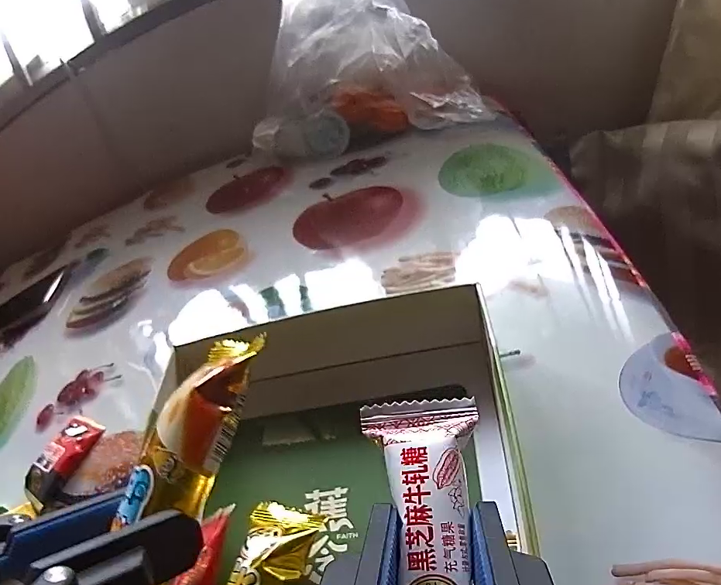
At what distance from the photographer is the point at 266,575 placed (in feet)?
0.443

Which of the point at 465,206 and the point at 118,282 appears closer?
the point at 465,206

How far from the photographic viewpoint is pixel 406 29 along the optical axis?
0.350 metres

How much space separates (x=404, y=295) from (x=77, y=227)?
60.3 centimetres

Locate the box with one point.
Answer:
(501, 364)

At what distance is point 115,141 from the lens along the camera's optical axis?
55.9cm

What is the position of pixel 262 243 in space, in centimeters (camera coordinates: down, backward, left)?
(-3.9, -35.6, 7.4)

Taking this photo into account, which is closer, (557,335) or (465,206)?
(557,335)

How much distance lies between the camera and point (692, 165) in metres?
0.393

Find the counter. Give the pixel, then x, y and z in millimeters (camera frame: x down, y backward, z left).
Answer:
[625, 348], at (21, -188, -117)

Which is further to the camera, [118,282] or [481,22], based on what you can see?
[481,22]

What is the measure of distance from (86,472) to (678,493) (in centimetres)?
29.6

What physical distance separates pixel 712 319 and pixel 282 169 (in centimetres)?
46.7

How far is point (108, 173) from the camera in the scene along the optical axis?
580 mm

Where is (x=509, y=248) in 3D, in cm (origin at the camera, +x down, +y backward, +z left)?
(-2.7, -26.6, -8.5)

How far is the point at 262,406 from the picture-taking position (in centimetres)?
22.2

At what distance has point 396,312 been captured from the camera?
20.6 cm

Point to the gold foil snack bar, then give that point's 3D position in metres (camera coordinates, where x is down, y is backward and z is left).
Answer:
[203,418], at (0.036, -0.136, 0.049)

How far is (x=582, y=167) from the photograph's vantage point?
526 millimetres

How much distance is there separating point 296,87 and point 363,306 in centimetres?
30.3
